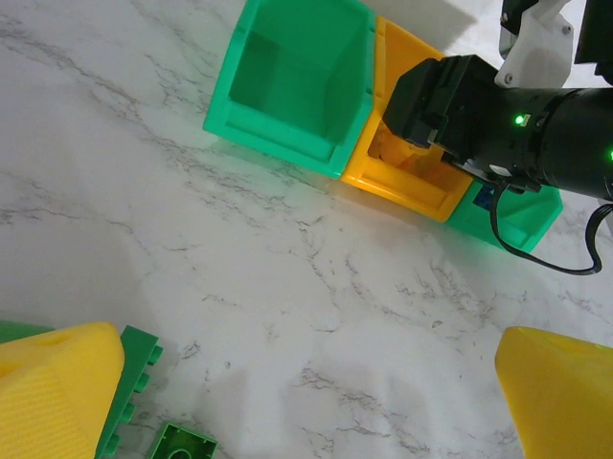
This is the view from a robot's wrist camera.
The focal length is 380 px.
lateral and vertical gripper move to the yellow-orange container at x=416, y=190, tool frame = 10 centimeters right, 7 centimeters down.
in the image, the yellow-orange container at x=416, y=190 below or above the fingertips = Above.
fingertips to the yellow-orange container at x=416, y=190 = 28 centimeters.
